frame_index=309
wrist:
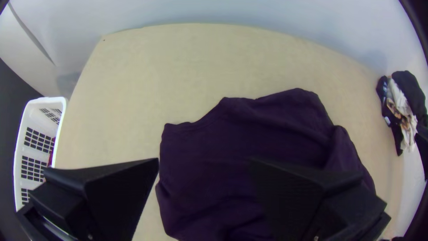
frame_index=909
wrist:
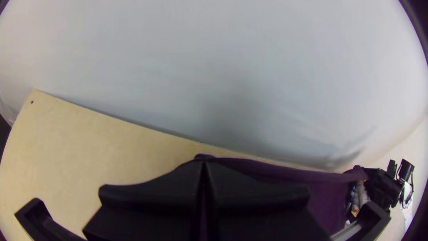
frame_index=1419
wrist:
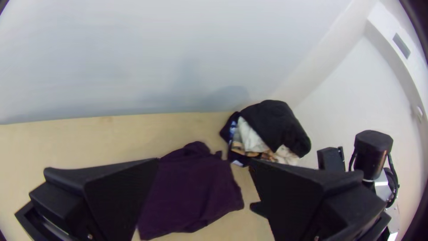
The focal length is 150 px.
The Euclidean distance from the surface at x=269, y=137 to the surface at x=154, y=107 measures 38 cm.
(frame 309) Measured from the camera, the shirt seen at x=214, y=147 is 22 cm away.
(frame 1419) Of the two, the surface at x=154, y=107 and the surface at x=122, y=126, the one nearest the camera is the surface at x=122, y=126.
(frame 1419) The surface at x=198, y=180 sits 34 cm from the camera.
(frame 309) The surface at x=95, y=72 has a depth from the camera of 30 cm.
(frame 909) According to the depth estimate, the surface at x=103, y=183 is 16 cm from the camera.
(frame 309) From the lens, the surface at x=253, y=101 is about 24 cm away.
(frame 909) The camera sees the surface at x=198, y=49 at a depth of 15 cm.
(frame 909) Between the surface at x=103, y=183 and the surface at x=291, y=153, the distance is 40 cm.
